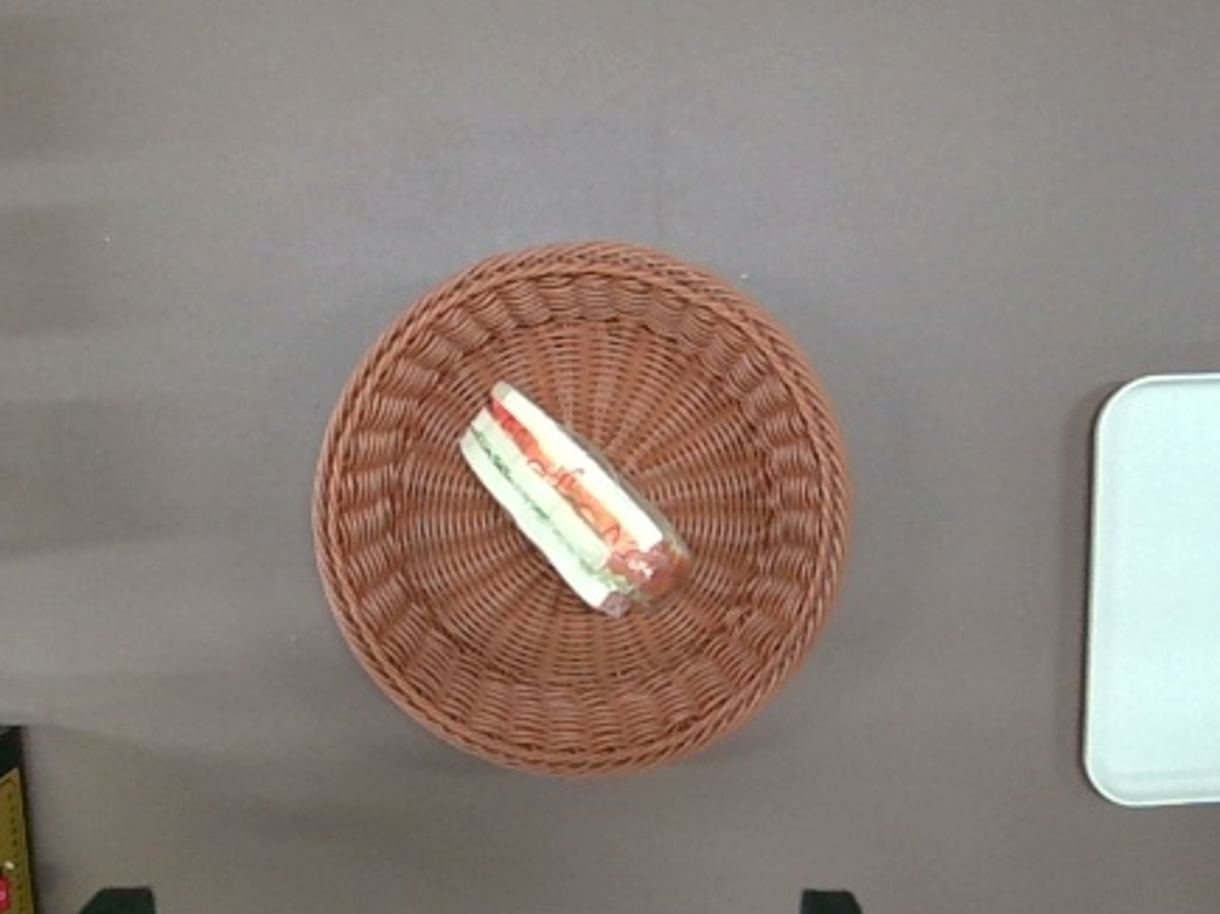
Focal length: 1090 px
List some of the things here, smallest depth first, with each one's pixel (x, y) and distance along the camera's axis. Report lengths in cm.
- packaged bread: [598, 536], 54.1 cm
- brown wicker basket: [691, 388], 59.8 cm

